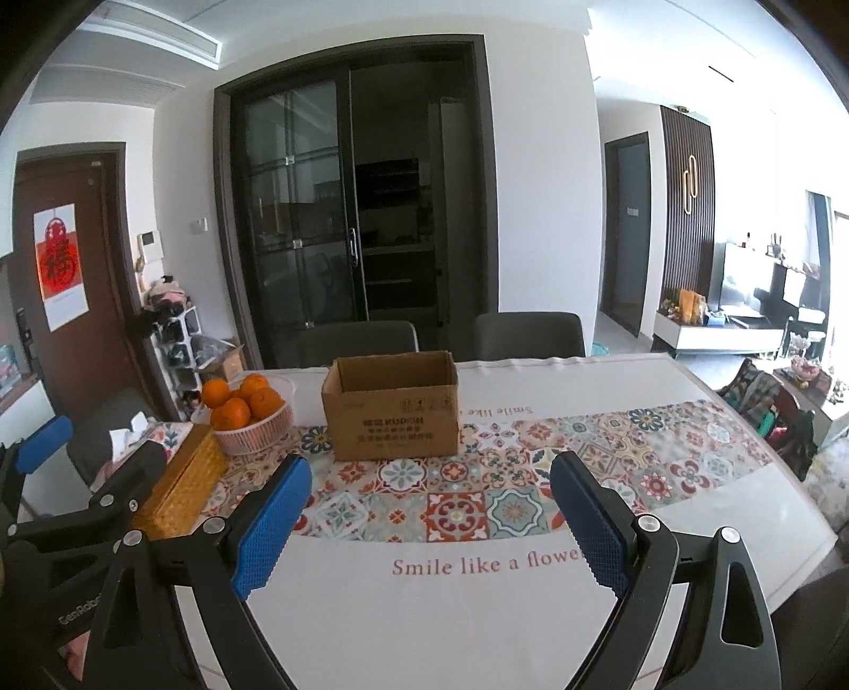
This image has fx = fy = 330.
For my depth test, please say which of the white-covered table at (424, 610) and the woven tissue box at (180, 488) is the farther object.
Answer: I'd go with the woven tissue box.
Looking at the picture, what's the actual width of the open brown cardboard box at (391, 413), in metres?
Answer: Maybe 0.230 m.
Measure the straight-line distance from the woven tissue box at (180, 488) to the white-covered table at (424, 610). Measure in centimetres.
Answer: They're about 44.0 cm apart.
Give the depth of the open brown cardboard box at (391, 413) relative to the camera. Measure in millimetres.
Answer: 546 mm from the camera.
